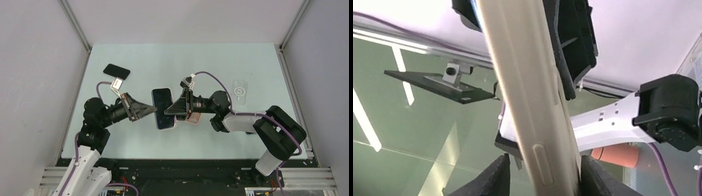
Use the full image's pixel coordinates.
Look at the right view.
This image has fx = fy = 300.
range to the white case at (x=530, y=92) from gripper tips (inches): 2.8
